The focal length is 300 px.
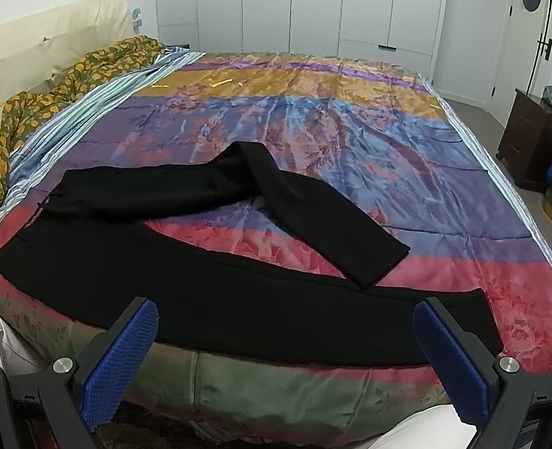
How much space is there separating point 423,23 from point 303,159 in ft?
6.86

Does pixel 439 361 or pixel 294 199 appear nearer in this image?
pixel 439 361

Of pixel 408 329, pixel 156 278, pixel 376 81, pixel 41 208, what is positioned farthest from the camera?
pixel 376 81

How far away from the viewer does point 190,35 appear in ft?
7.18

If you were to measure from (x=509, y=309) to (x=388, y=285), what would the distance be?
0.756ft

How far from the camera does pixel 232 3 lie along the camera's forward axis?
1952mm

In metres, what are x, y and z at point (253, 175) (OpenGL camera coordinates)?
(-0.043, 0.095, -0.580)

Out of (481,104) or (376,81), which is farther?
(481,104)

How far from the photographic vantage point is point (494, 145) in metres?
1.87

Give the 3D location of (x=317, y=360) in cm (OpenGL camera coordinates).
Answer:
(5.0, -16.6, -33.9)

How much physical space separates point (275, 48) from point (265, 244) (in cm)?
222.3

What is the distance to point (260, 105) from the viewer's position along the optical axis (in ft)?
3.17

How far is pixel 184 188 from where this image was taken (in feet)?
2.04

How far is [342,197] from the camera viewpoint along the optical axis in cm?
60.0

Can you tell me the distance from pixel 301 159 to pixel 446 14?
2.48 m

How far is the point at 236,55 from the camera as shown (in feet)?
5.21

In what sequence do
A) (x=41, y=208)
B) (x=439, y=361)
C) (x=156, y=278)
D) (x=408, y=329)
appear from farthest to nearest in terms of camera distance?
(x=41, y=208)
(x=156, y=278)
(x=408, y=329)
(x=439, y=361)

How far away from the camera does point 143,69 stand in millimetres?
1285

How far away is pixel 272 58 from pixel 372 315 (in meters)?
1.53

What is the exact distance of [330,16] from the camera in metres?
1.91

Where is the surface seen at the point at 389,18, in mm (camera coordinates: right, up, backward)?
(879, 1599, -1819)

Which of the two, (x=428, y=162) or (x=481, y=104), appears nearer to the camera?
(x=428, y=162)

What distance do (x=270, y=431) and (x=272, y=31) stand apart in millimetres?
2538
